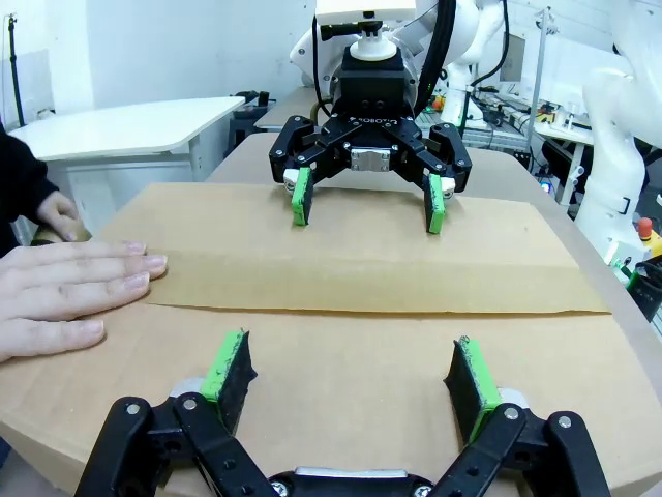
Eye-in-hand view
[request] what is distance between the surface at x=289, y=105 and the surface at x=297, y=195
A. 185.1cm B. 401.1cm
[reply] A
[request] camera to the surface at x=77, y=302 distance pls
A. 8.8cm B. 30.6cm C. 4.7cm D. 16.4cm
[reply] D
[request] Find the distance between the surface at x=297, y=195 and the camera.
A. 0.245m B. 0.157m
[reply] A
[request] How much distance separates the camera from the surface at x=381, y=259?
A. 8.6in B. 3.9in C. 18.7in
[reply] A
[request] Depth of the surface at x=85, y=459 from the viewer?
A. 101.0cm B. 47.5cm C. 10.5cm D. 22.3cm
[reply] C
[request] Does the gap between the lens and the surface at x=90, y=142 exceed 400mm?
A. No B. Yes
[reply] B
